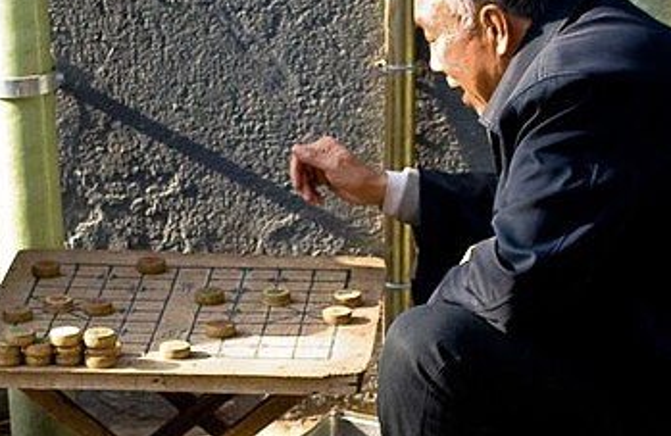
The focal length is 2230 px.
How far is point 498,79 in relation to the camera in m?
4.24

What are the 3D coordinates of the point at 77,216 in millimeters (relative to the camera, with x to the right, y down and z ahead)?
(-638, -5, 5508)

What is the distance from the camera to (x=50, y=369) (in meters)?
4.23

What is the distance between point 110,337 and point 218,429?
1.44 feet

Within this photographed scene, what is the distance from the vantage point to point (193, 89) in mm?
5405

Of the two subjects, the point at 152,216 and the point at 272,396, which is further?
the point at 152,216

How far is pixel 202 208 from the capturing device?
5481mm

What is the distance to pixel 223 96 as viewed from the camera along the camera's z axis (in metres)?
5.41

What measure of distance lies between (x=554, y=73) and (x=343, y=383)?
0.70m

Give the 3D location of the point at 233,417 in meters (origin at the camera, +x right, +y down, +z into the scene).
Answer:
(-0.25, 0.49, 5.50)

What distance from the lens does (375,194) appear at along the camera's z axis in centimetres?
461

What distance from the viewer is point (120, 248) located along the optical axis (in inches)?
217

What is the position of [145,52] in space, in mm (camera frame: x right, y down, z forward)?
(-460, -400, 5384)

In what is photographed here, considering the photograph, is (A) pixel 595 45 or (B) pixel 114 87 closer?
(A) pixel 595 45

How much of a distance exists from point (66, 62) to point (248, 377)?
1464 mm

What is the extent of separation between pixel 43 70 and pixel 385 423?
145 centimetres

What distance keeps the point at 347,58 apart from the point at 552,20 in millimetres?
1252

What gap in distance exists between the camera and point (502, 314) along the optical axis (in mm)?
4099

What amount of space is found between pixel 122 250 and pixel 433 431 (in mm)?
1350

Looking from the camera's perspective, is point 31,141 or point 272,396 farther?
point 31,141

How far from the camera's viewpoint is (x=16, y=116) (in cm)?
517
